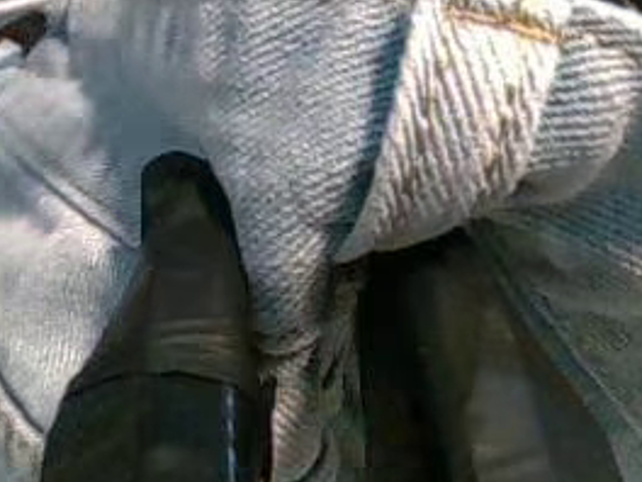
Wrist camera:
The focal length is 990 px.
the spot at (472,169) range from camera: 0.07 m
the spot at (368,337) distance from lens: 0.08 m
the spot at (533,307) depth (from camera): 0.10 m
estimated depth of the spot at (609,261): 0.09 m
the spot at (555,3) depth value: 0.07 m
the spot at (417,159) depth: 0.07 m
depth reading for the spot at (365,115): 0.08 m
